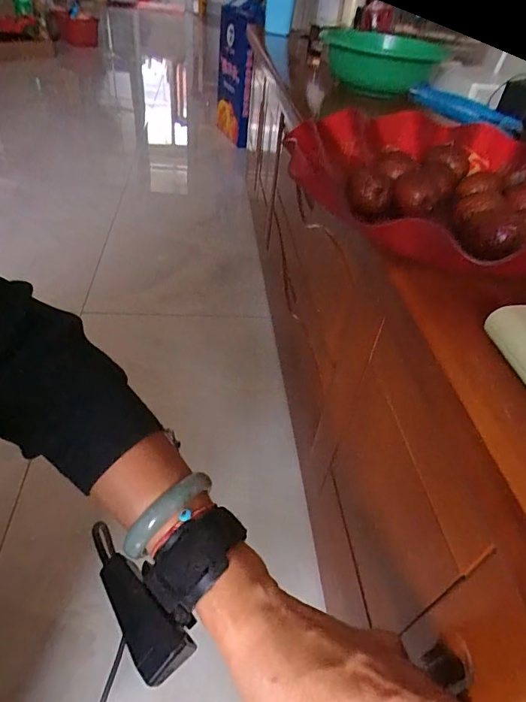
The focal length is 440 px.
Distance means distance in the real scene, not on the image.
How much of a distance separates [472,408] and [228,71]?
165.9 centimetres

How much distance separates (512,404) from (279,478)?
0.571 metres

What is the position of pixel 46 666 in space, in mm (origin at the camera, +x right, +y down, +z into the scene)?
(-222, 324, 452)

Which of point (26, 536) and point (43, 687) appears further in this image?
point (26, 536)

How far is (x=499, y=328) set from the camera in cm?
22.3

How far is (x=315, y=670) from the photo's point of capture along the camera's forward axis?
0.222 metres

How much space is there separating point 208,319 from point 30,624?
1.894 feet

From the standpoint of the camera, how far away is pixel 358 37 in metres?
0.671

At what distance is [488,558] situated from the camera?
220 millimetres

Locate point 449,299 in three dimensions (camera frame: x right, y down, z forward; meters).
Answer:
(0.113, -0.031, 0.267)

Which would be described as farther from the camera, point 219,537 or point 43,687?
point 43,687

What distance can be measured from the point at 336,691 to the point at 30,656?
0.399 metres

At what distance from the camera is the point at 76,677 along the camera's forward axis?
44.6 cm

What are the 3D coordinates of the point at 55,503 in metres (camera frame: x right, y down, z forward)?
(-0.273, 0.200, 0.577)

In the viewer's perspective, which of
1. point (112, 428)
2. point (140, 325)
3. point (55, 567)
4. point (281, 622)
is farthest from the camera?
point (140, 325)

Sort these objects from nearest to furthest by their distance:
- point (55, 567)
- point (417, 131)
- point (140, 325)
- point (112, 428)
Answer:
1. point (112, 428)
2. point (417, 131)
3. point (55, 567)
4. point (140, 325)

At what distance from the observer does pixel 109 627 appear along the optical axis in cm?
47.7

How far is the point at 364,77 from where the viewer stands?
700 millimetres

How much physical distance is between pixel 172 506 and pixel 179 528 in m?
0.012

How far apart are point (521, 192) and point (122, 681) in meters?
0.550

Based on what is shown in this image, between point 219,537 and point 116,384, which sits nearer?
point 219,537

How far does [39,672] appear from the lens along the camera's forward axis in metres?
0.449

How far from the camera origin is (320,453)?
20.70 inches
